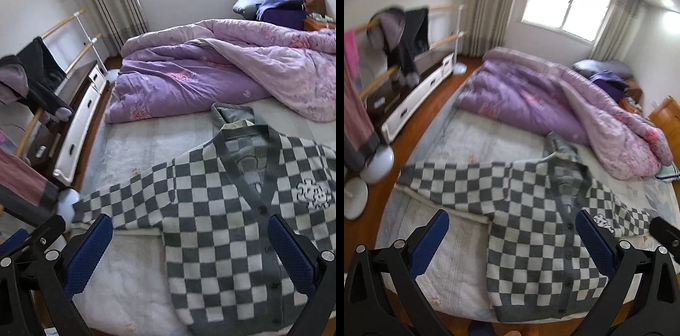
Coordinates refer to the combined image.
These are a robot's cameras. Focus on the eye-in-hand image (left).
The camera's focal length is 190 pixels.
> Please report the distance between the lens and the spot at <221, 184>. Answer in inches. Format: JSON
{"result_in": 22.7}
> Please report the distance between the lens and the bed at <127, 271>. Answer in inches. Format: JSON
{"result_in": 20.8}
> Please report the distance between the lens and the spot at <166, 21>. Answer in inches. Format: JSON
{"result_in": 87.6}
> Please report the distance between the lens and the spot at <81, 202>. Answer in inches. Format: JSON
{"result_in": 26.8}
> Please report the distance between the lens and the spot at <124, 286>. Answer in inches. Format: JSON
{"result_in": 19.7}
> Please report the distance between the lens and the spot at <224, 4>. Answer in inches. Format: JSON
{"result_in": 74.1}
